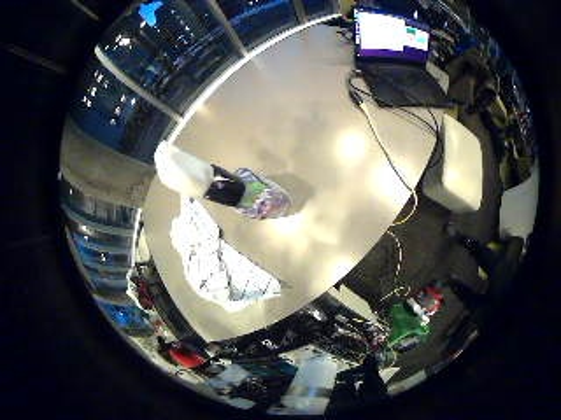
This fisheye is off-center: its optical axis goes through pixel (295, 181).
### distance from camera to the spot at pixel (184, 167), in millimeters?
Approx. 93 mm.

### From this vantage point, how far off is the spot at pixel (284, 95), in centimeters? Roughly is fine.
Approx. 43 cm.

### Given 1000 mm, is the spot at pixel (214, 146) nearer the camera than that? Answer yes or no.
Yes.

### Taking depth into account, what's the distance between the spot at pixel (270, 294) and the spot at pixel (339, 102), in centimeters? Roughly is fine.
Approx. 56 cm.

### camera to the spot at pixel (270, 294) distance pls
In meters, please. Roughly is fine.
Approx. 0.23 m.

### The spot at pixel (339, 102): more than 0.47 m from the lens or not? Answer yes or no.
No.

